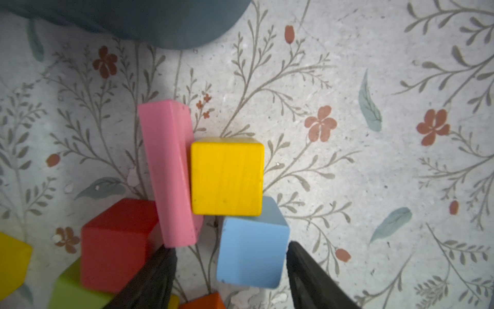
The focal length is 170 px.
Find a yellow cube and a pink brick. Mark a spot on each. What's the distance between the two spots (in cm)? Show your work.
Yellow cube: at (227, 176), depth ≈ 8.2 cm
Pink brick: at (168, 173), depth ≈ 7.8 cm
Gap in the image plane ≈ 2.6 cm
Depth gap = 8.2 − 7.8 = 0.4 cm
Straight-line distance = √(gap in the image plane² + depth gap²) = √(2.6² + 0.4²) = 2.6 cm
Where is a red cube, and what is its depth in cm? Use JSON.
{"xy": [117, 243], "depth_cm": 8.0}
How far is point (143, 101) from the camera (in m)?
0.103
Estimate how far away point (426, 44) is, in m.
0.099
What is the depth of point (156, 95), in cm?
10.3
